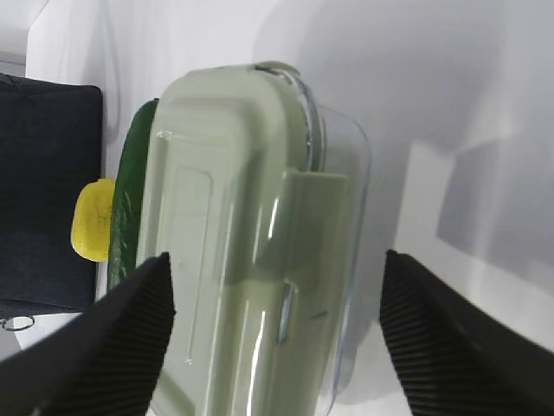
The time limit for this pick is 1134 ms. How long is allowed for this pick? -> 1134 ms
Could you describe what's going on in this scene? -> A pale green container with a clear part along its side fills the middle of the view, between the two dark, blurry fingers of a gripper. To its left are a dark green, elongated item that looks like a cucumber, a small yellow object and a black boxy object. Everything is on a plain, light surface.
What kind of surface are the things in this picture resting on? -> They are resting on a smooth, plain white or pale grey surface.
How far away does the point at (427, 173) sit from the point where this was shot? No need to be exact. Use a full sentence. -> The distance from the camera to the point at (427, 173) is 0.16 m.
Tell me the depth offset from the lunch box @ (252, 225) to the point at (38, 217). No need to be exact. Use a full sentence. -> Depth-wise, the point at (38, 217) exceeds the lunch box @ (252, 225) by 0.25 m.
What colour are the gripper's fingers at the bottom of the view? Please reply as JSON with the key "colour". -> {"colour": "black"}
